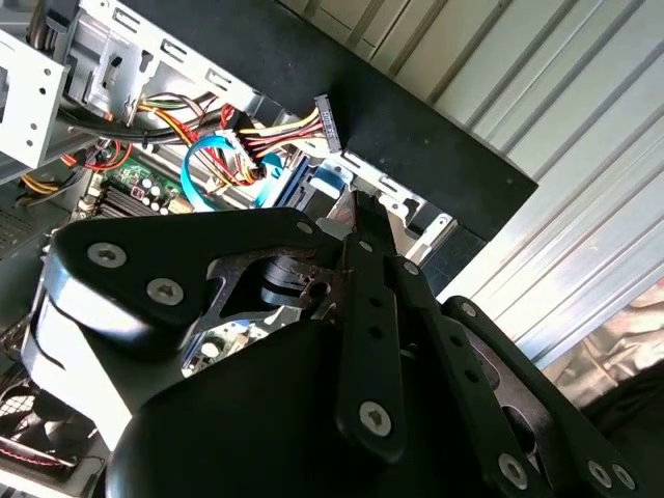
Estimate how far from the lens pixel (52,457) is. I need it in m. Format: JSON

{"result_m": 0.349}

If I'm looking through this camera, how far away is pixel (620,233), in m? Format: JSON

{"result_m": 0.385}

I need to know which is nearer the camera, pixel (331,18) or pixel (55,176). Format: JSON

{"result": "pixel (331,18)"}

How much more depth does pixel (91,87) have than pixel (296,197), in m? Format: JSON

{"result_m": 0.069}

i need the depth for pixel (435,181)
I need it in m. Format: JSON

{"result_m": 0.192}

